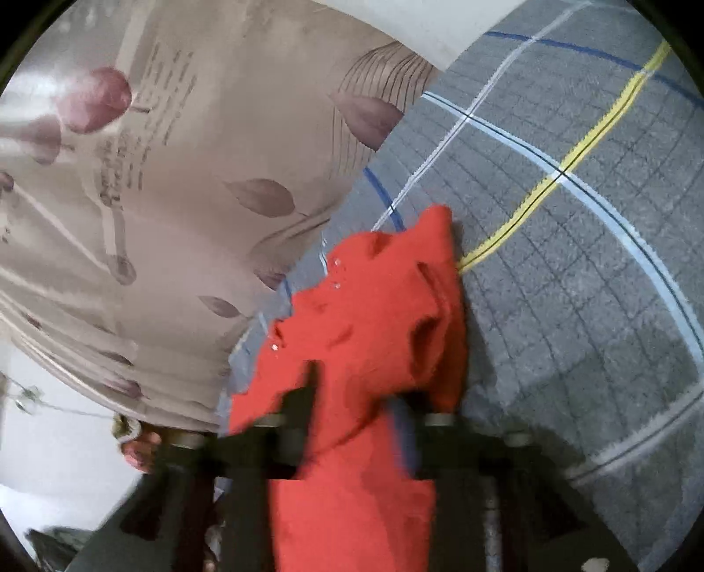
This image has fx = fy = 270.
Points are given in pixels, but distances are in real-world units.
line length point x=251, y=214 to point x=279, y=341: 6.7 inches
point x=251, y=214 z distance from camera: 12.6 inches
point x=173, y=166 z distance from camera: 9.2 inches
